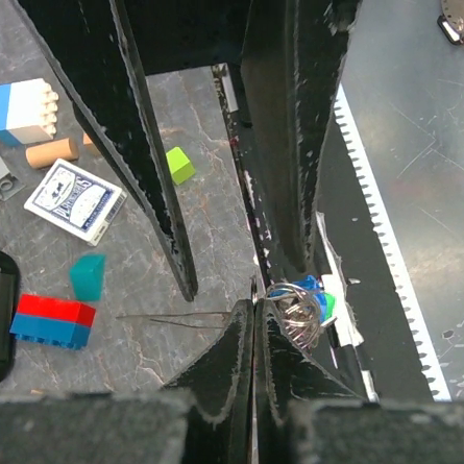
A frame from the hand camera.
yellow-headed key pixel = Not in this picture
card deck pixel = 67,200
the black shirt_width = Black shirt not visible
